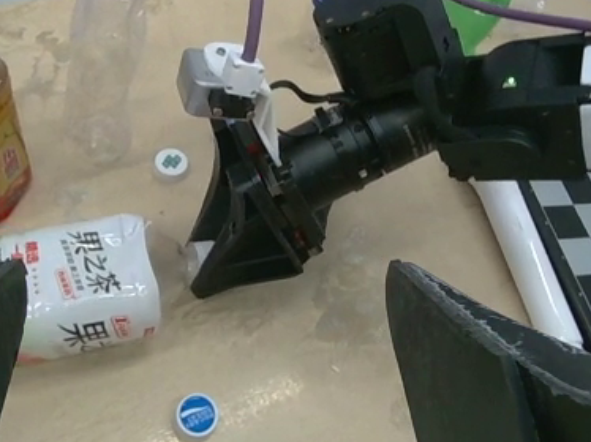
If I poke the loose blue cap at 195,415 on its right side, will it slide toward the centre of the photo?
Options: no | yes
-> no
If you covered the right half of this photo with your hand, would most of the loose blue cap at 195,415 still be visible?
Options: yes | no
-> yes
